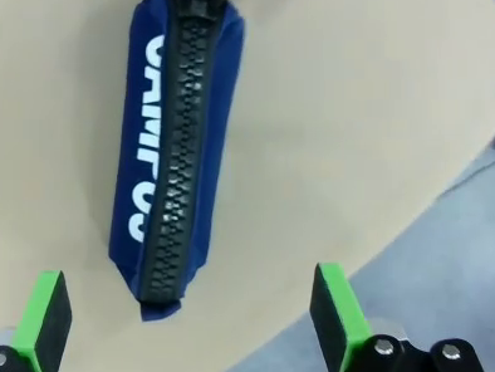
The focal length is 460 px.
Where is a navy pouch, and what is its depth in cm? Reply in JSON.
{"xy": [187, 29], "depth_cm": 24.9}
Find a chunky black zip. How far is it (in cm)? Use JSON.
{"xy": [196, 0], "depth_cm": 24.7}
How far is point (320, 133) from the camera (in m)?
0.356
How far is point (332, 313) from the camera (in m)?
0.113
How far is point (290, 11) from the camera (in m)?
0.337
